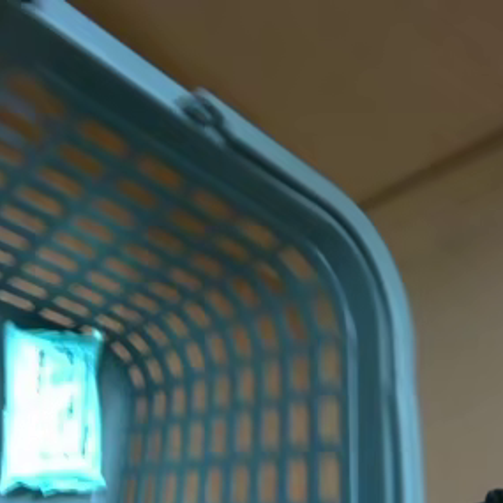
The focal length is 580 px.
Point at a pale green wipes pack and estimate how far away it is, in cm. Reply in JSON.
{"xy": [53, 422], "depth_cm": 41.2}
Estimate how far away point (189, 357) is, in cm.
43.4
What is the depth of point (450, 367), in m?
0.568
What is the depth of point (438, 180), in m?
0.550
